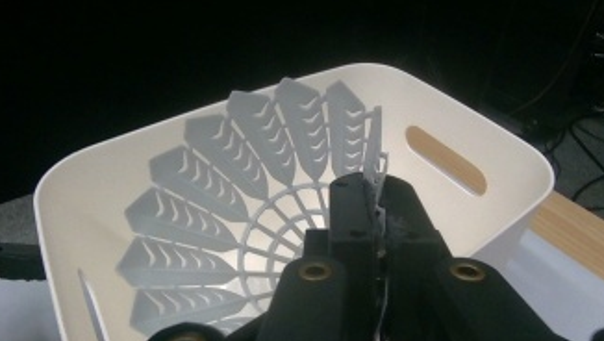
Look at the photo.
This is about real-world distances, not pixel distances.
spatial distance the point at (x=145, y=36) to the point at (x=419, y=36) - 3.0 ft
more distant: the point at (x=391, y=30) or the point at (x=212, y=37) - The point at (x=391, y=30)
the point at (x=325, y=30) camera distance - 4.7 ft
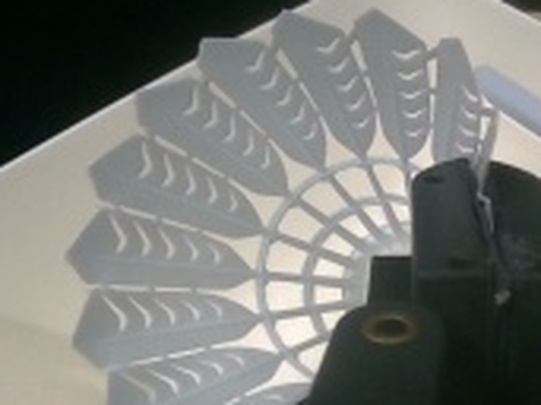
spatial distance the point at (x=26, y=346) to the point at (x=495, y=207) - 0.9 ft
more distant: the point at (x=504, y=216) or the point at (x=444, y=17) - The point at (x=444, y=17)
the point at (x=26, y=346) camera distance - 1.1 ft
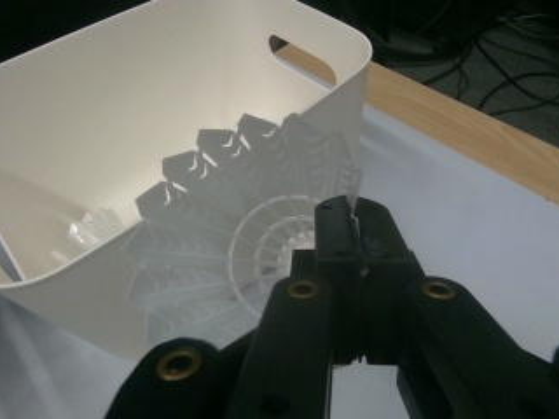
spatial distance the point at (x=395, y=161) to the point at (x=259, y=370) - 1.1 ft
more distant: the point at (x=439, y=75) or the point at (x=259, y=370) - The point at (x=439, y=75)
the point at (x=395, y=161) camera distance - 1.2 ft
